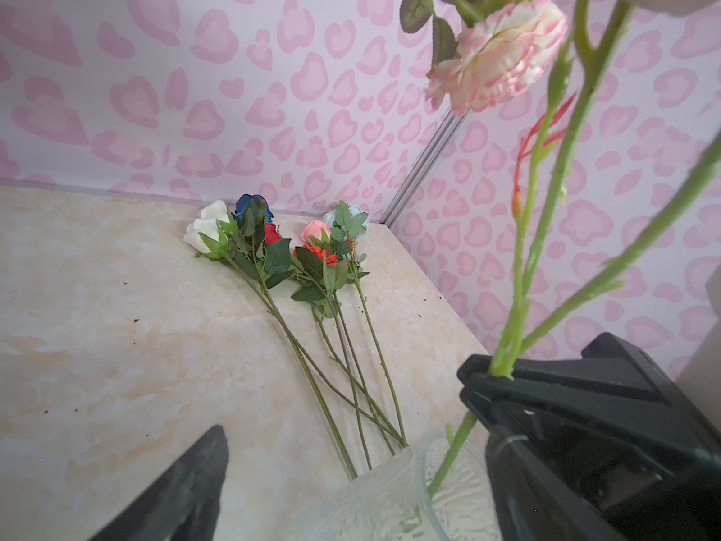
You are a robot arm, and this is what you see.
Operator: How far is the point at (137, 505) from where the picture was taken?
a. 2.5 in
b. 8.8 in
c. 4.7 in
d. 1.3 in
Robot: a.
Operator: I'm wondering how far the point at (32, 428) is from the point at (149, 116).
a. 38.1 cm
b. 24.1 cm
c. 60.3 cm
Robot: a.
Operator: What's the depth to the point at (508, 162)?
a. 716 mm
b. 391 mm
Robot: a.
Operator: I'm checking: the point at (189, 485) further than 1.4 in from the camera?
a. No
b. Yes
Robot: b.
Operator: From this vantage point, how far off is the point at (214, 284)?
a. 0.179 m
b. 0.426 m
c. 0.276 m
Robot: b.
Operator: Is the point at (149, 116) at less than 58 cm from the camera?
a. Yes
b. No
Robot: a.
